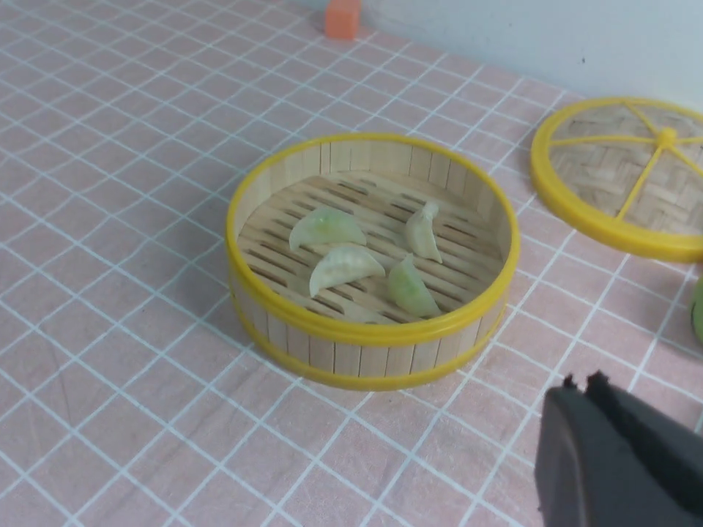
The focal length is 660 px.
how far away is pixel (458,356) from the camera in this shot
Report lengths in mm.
483 mm.
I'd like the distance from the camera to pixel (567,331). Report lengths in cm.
52.2 cm.
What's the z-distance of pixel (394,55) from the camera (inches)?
31.3 in.
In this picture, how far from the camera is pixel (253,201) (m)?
0.523 m.
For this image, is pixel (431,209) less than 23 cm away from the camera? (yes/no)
No.
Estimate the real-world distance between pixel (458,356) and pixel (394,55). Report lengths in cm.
44.2 cm.
